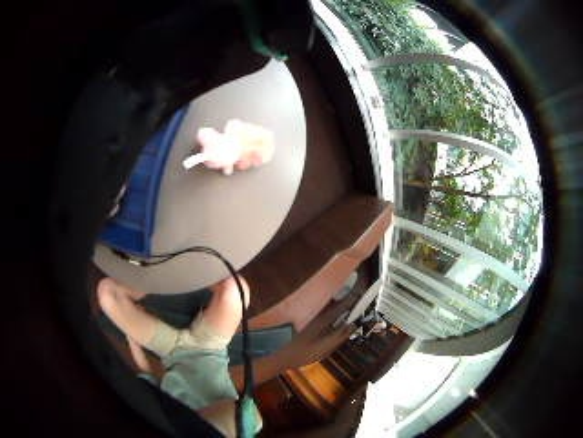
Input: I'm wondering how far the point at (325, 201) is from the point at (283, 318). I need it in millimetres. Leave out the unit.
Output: 967
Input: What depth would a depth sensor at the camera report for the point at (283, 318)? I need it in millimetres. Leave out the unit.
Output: 761
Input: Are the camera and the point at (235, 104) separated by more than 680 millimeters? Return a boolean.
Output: false
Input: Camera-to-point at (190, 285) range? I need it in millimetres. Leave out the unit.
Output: 343
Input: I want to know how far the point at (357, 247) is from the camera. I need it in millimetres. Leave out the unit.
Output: 870
